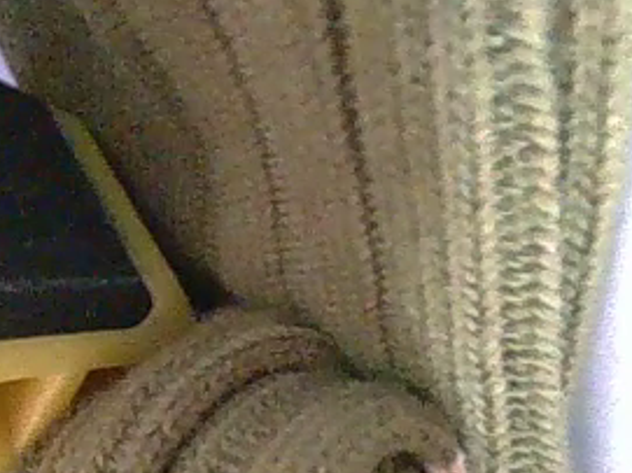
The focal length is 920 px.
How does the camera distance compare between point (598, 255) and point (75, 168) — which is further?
point (75, 168)

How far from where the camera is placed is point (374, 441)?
0.224ft

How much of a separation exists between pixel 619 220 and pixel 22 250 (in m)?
0.047

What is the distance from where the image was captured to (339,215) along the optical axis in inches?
2.94

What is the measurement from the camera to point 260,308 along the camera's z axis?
86 mm

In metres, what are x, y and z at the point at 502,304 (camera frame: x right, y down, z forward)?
(0.014, 0.005, 0.071)

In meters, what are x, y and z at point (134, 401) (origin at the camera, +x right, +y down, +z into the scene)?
(-0.015, 0.014, 0.075)

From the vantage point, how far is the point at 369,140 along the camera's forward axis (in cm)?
6.9

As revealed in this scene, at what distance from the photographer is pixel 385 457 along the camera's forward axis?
70 millimetres

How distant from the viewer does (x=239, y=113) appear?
77 millimetres

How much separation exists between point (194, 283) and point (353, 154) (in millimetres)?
31

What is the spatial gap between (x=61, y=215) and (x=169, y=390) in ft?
0.071

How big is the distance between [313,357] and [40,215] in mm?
28

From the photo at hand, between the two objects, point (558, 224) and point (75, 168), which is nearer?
point (558, 224)

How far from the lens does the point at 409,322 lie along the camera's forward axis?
75mm

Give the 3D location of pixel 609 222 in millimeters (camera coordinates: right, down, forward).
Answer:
(21, -1, 68)

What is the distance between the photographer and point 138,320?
83 mm

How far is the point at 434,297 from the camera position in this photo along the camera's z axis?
0.072 metres

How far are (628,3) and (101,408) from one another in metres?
0.051
